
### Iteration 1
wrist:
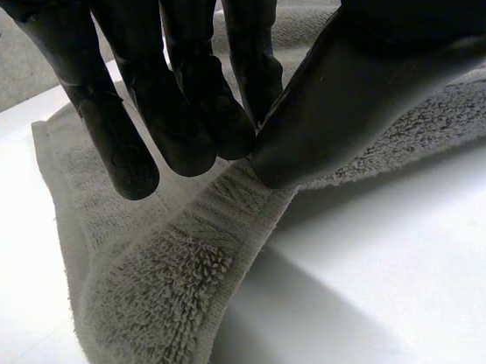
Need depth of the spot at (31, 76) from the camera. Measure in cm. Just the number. 57.4
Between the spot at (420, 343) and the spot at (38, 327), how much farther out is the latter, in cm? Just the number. 5.8
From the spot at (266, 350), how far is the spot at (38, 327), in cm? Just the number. 15.8

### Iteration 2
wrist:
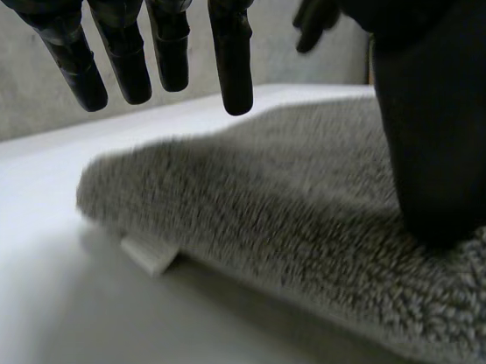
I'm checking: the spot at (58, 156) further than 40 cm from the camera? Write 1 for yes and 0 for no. 1
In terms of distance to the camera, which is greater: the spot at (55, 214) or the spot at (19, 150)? spot at (19, 150)
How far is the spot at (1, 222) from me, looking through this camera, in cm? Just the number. 31.7
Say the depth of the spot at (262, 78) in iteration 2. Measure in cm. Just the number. 94.5
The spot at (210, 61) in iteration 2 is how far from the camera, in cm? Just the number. 81.5
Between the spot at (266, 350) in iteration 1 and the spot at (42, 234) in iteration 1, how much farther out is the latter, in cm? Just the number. 11.3
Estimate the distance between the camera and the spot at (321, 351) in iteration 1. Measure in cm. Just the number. 17.4
